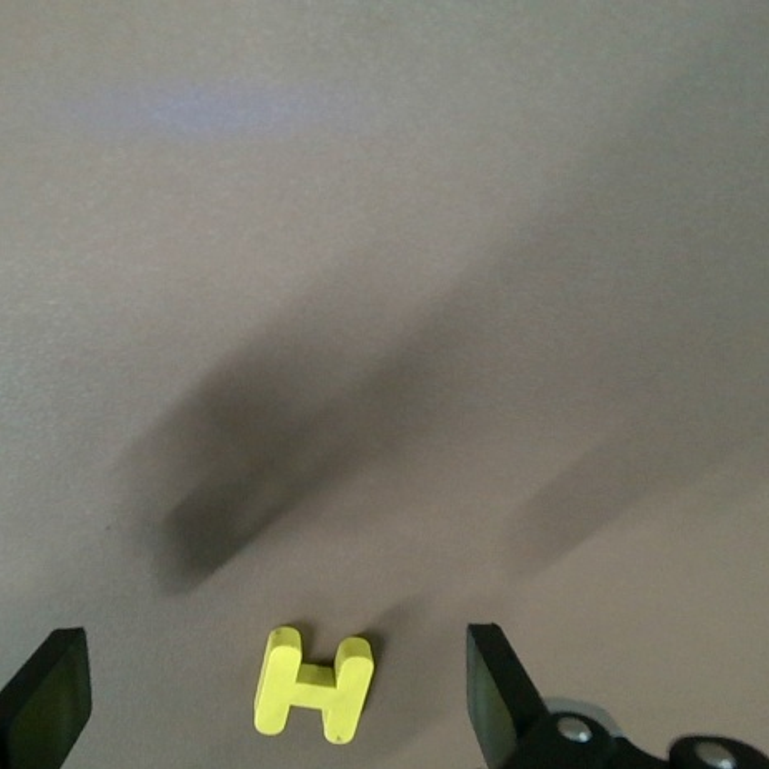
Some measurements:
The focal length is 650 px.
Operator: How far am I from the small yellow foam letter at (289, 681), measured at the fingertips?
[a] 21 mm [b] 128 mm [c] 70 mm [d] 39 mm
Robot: a
